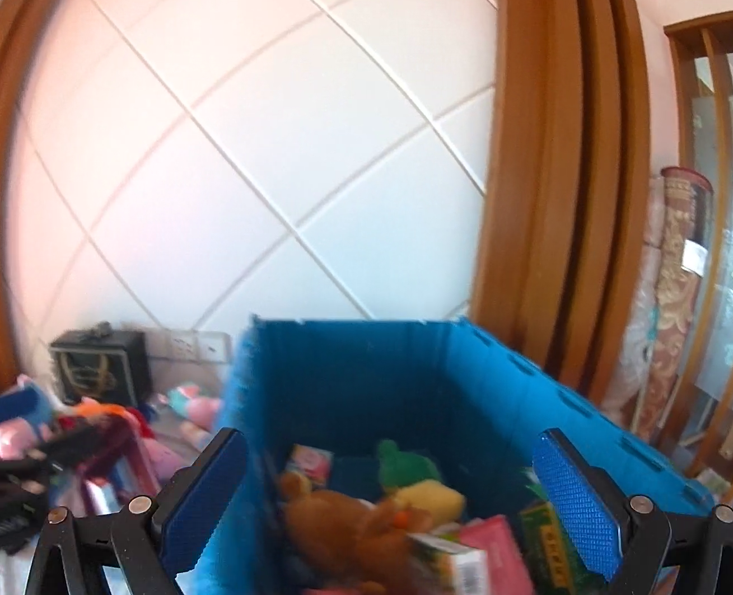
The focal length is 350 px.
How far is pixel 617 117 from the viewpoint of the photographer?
0.618 metres

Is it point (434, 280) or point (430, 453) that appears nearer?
point (430, 453)

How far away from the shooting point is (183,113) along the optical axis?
65.1 cm

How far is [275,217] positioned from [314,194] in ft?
0.330

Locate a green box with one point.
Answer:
(552, 557)

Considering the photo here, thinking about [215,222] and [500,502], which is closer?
[500,502]

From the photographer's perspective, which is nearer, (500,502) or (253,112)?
(500,502)

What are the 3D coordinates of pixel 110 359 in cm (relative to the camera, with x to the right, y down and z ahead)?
(-59.6, 12.4, 62.7)

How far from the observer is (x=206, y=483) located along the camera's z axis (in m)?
0.076

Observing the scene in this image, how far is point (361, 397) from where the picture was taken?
61.6cm

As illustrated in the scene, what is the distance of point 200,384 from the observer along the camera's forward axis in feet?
2.613

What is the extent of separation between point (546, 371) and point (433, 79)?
31.28 inches

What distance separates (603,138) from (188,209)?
3.274 ft

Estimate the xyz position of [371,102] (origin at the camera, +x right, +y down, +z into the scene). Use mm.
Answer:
(4, -450, 706)

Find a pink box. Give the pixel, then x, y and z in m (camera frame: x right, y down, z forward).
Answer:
[502,568], at (0.138, 0.281, 0.256)

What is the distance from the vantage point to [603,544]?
51 millimetres

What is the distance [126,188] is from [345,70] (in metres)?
0.589

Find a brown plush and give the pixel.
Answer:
[354, 529]

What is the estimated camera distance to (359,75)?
68.6 cm

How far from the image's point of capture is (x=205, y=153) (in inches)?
27.00
